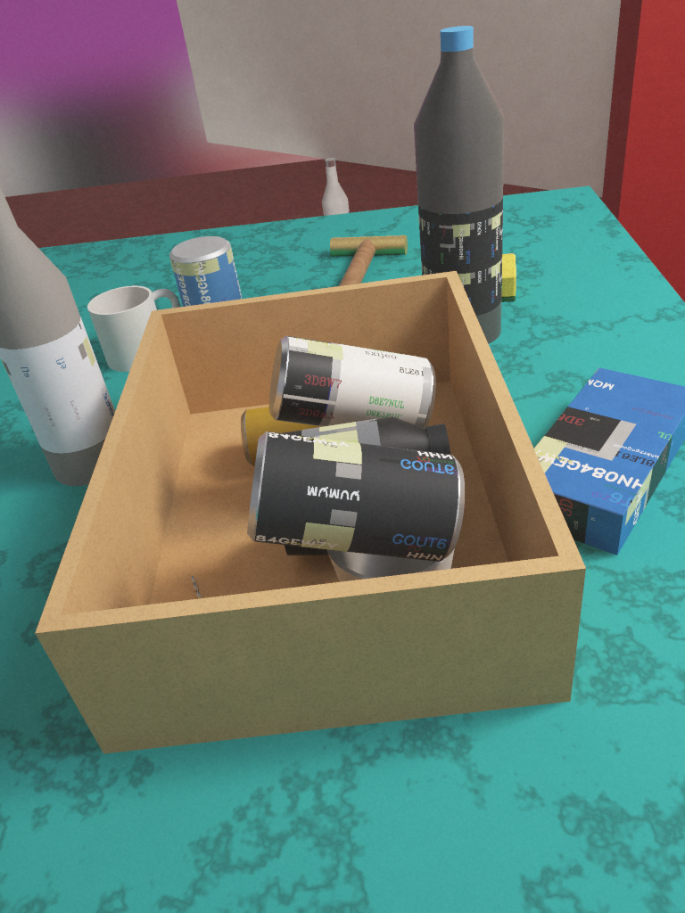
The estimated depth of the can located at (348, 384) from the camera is 55.1 centimetres.
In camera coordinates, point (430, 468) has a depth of 42.6 centimetres.
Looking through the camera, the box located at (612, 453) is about 58.7 centimetres away.
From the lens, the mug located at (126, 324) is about 84.3 centimetres away.
